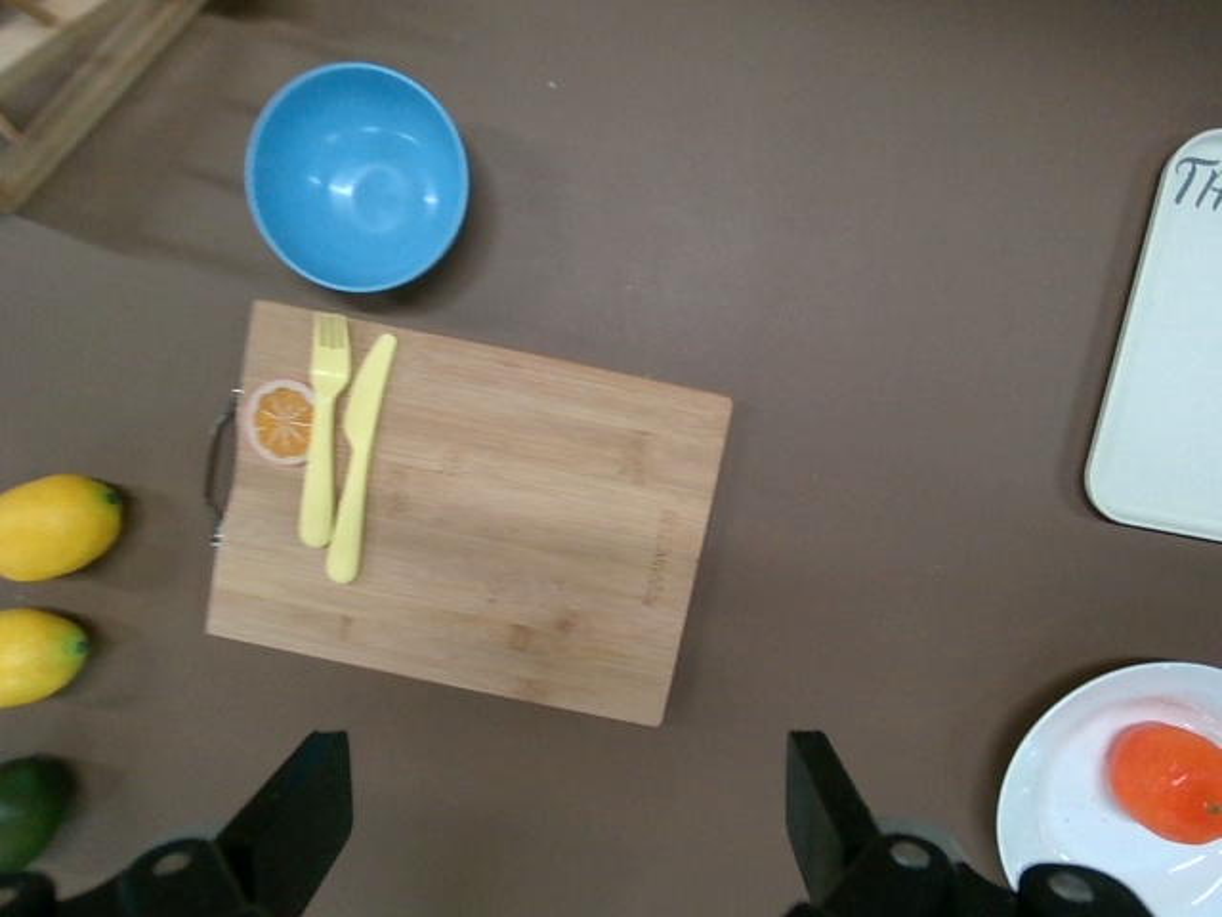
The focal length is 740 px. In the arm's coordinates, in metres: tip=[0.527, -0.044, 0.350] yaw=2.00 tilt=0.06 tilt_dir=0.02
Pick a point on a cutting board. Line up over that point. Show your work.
Cutting board: at (541, 488)
Where the gripper would land: (614, 486)
Error right in the image ≈ -0.050 m
Error up in the image ≈ 0.000 m
Image right, in the arm's axes = (cos(yaw), sin(yaw)) = (cos(2.00), sin(2.00)) = (-0.416, 0.909)
Image up, in the arm's axes = (-sin(yaw), cos(yaw)) = (-0.909, -0.416)
Move = error right × image right + error up × image up = -0.050 × (-0.416, 0.909) + 0.000 × (-0.909, -0.416) = (0.021, -0.045) m
Goal = tip + move = (0.527, -0.044) + (0.021, -0.045) = (0.548, -0.089) m
Distance to move = √(0.021² + (-0.045)²) = 0.050 m
Already lined up (within 0.02 m)? 0.050 ≥ 0.02, so no
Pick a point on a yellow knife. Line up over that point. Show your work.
Yellow knife: at (367, 392)
Where the gripper would land: (614, 486)
Error right in the image ≈ -0.164 m
Error up in the image ≈ 0.066 m
Image right, in the arm's axes = (cos(yaw), sin(yaw)) = (cos(2.00), sin(2.00)) = (-0.416, 0.909)
Image up, in the arm's axes = (-sin(yaw), cos(yaw)) = (-0.909, -0.416)
Move = error right × image right + error up × image up = -0.164 × (-0.416, 0.909) + 0.066 × (-0.909, -0.416) = (0.008, -0.177) m
Goal = tip + move = (0.527, -0.044) + (0.008, -0.177) = (0.535, -0.221) m
Distance to move = √(0.008² + (-0.177)²) = 0.177 m
Already lined up (within 0.02 m)? 0.177 ≥ 0.02, so no
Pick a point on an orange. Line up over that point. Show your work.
Orange: at (277, 415)
Where the gripper would land: (614, 486)
Error right in the image ≈ -0.226 m
Error up in the image ≈ 0.053 m
Image right, in the arm's axes = (cos(yaw), sin(yaw)) = (cos(2.00), sin(2.00)) = (-0.416, 0.909)
Image up, in the arm's axes = (-sin(yaw), cos(yaw)) = (-0.909, -0.416)
Move = error right × image right + error up × image up = -0.226 × (-0.416, 0.909) + 0.053 × (-0.909, -0.416) = (0.046, -0.227) m
Goal = tip + move = (0.527, -0.044) + (0.046, -0.227) = (0.573, -0.271) m
Distance to move = √(0.046² + (-0.227)²) = 0.232 m
Already lined up (within 0.02 m)? 0.232 ≥ 0.02, so no
